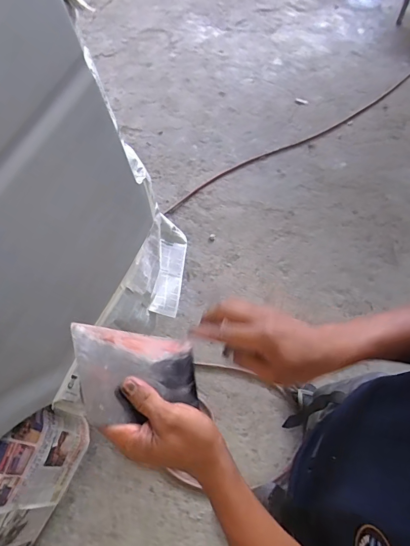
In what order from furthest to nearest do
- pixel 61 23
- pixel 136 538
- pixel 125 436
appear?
pixel 136 538 → pixel 61 23 → pixel 125 436

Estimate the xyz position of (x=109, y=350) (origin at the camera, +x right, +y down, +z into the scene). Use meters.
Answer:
(-0.096, 0.078, 0.376)

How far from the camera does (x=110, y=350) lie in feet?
1.24

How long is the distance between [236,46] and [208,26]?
0.26m

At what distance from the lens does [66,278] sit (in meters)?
0.93

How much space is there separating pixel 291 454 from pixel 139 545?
0.61 metres

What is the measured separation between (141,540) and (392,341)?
129.1cm

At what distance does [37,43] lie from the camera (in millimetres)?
602

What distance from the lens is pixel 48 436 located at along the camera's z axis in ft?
3.32

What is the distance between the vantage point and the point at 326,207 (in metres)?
1.85

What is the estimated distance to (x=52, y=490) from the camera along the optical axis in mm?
1094

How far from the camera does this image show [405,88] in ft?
7.93

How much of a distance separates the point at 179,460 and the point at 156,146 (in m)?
1.85

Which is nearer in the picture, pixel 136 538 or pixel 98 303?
pixel 98 303

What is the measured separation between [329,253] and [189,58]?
1548 millimetres

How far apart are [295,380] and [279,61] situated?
2558 mm

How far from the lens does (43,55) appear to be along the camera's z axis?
2.027ft

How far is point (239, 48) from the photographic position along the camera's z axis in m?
2.43

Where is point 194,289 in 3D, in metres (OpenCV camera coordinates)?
(-0.045, 0.071, 1.648)

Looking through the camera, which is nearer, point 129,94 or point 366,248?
point 366,248

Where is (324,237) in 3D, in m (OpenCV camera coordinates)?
(0.567, -0.168, 1.779)

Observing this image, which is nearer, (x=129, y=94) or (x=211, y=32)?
(x=129, y=94)

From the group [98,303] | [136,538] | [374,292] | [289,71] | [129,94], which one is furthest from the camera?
[289,71]
